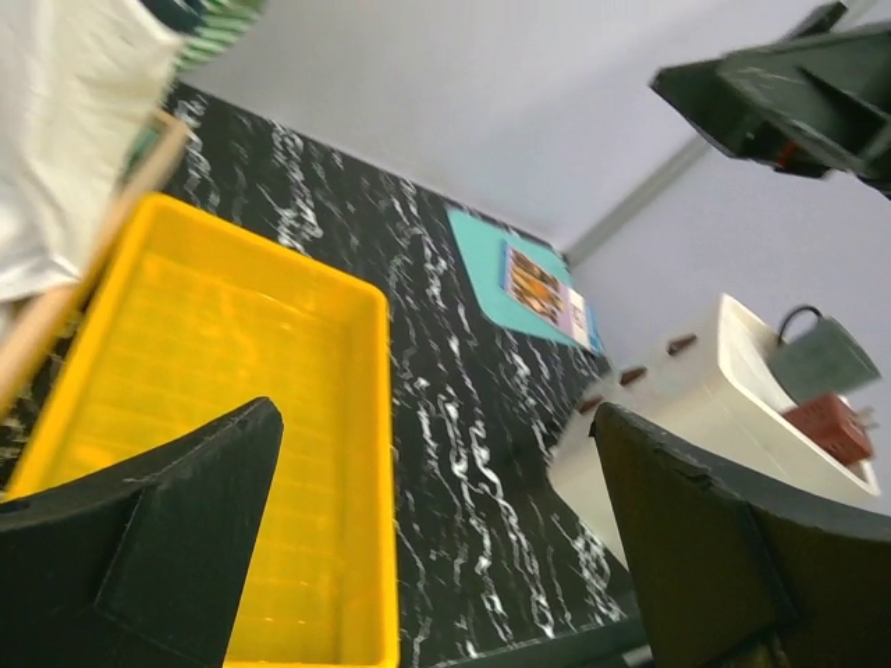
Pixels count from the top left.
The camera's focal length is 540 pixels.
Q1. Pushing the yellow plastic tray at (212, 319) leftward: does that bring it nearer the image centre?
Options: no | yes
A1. no

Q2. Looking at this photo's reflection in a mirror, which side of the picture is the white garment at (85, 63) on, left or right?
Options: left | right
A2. right

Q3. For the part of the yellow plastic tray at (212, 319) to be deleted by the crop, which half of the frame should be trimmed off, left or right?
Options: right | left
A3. left

